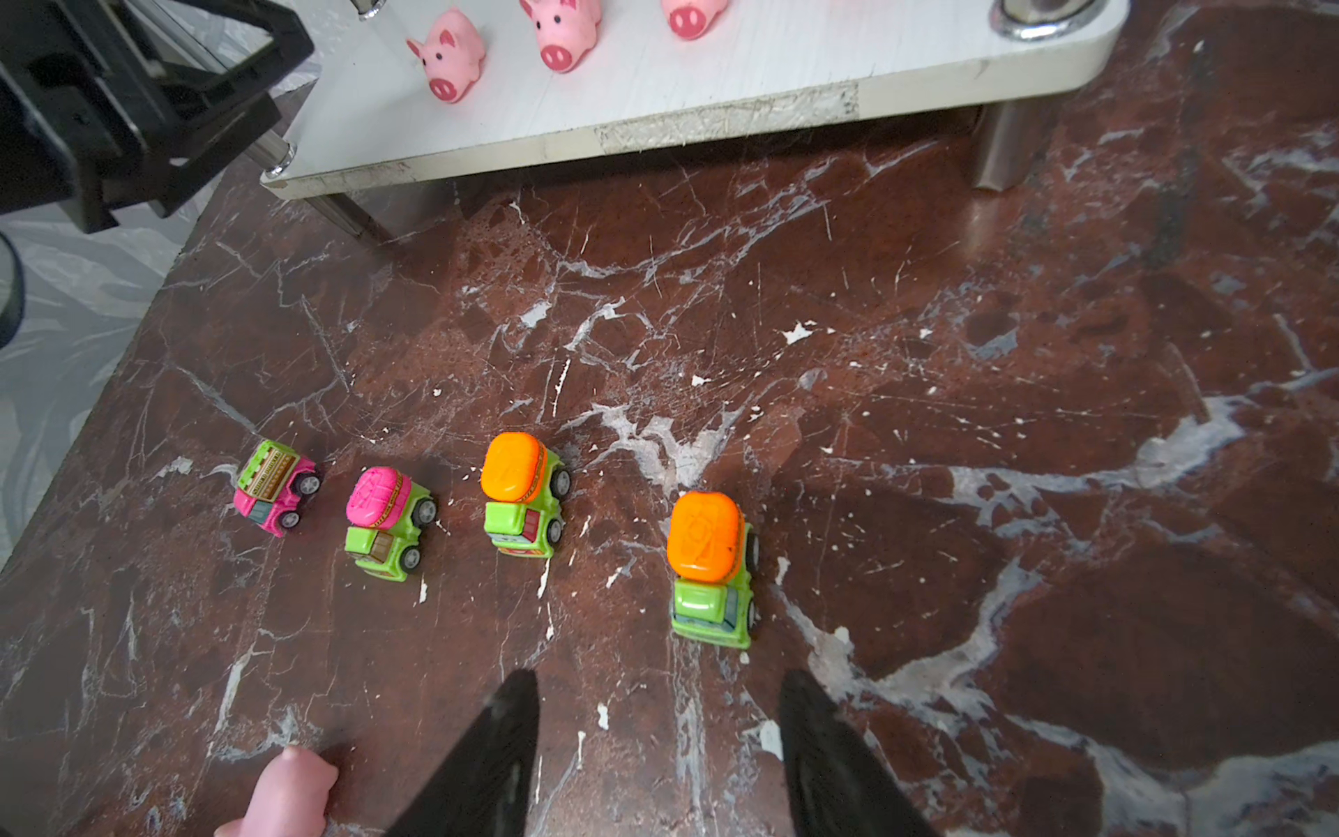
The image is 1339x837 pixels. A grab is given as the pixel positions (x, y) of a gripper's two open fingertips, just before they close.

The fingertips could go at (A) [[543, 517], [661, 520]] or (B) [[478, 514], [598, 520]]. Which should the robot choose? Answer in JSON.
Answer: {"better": "B", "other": "finger_hits_object"}

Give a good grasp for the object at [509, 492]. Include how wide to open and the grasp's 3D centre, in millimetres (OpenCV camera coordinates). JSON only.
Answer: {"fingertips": [[531, 574], [547, 437]], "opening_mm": 63, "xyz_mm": [-54, 36, 229]}

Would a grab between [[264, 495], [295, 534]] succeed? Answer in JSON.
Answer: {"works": true}

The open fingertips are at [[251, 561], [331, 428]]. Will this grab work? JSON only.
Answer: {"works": true}

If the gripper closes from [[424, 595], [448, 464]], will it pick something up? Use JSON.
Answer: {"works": false, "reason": "slips"}

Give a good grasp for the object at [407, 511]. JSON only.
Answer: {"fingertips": [[389, 596], [416, 469]]}

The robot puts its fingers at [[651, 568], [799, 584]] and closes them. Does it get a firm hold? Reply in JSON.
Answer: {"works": true}

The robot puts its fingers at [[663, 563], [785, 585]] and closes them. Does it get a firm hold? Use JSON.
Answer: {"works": true}

